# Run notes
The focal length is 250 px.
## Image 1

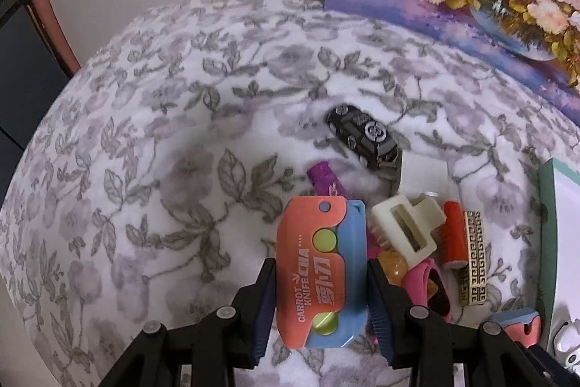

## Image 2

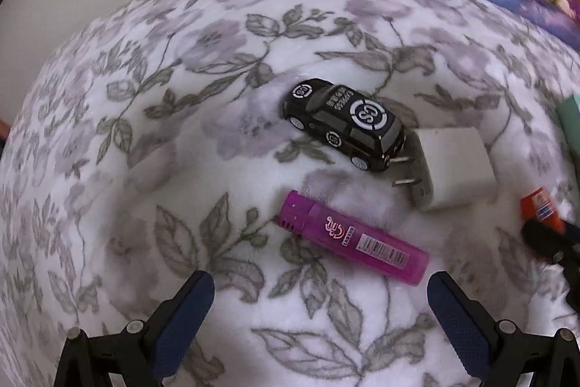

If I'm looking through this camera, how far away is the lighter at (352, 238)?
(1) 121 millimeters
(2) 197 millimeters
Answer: 1
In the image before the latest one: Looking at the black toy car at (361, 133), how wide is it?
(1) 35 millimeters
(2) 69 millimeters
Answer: 1
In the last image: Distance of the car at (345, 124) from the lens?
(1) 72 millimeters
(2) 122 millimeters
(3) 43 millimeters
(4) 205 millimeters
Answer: 2
